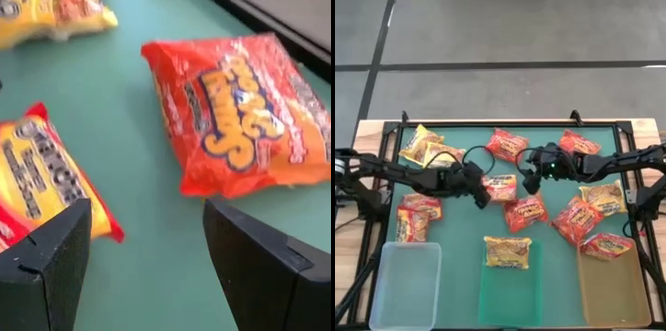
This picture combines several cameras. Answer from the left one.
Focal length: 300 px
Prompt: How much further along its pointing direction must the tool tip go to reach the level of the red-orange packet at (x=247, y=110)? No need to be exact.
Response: around 10cm

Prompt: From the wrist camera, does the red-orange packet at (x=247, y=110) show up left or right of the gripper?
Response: right

